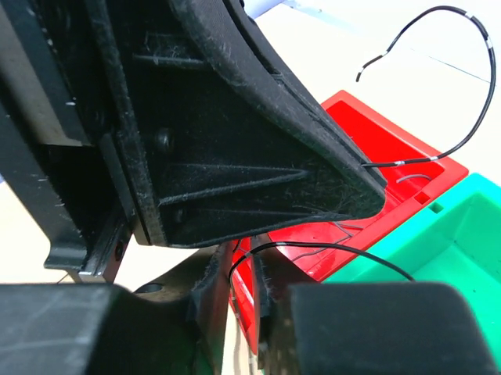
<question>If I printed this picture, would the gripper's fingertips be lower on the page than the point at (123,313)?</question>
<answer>no</answer>
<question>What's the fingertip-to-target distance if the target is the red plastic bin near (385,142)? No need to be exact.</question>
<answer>14 cm</answer>
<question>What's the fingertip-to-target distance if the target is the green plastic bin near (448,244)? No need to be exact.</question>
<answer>17 cm</answer>
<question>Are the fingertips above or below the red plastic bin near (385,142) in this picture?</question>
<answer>below</answer>
